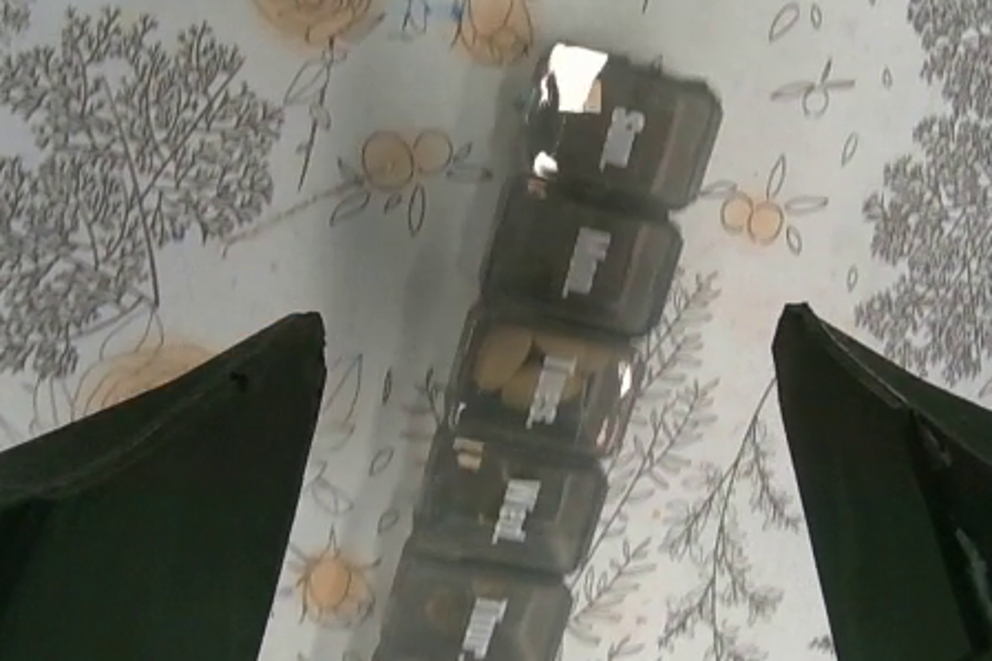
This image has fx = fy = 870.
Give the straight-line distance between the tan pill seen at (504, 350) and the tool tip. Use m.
Approximately 0.034 meters.
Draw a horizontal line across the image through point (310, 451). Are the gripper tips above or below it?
Above.
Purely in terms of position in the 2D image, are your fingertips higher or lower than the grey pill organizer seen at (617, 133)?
Lower.
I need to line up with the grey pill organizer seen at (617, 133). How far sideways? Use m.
0.013 meters right.
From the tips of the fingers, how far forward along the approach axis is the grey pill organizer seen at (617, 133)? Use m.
Approximately 0.047 meters.
